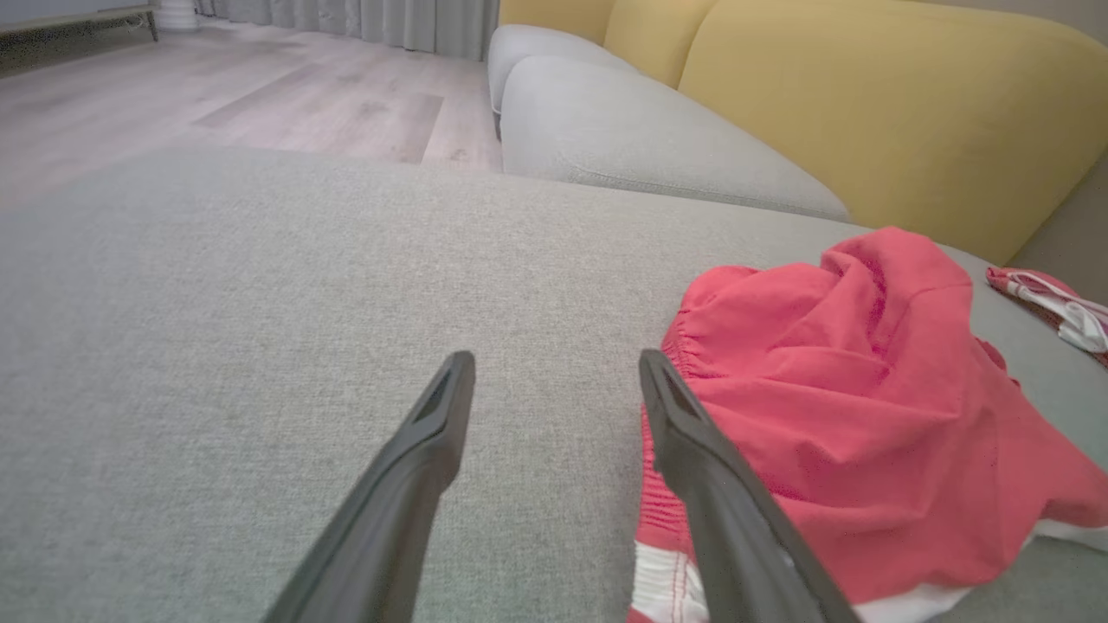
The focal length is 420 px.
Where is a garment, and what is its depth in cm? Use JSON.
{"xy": [847, 433], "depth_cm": 15.6}
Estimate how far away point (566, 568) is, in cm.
14.8
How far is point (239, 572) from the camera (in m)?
0.128
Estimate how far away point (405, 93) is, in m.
2.069
